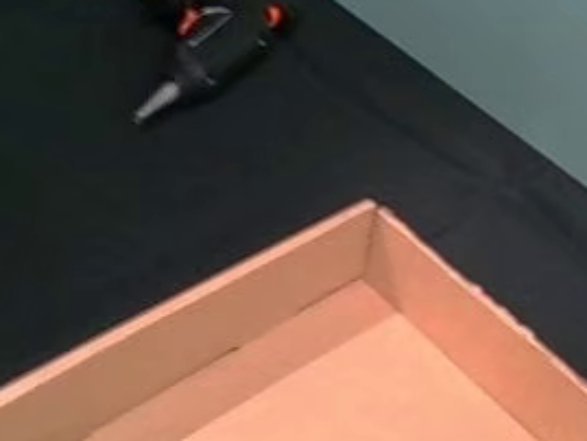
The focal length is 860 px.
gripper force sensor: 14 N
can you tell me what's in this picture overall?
there's an open, shallow tan box that looks like cardboard, sitting on a dark surface. near the top is a blurry dark tool-like thing with orange parts and a silvery tip, and a plain blue-green area fills the upper right corner.
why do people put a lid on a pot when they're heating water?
the lid keeps heat and steam in, so the water boils faster.
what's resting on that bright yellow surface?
the surface isn't yellow, it's black or very dark, and it has a shallow tan box and a dark object with orange parts on it.
What's the range from the camera to the surface at x=252, y=84? (in mm)
447 mm
Is the surface at x=134, y=328 farther from the camera than the surface at x=88, y=322, or is it the other way around?
the surface at x=88, y=322
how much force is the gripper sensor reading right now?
it's reading 14 newtons.
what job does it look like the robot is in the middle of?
it's hard to be sure, but it might be moving things into or out of the open box.
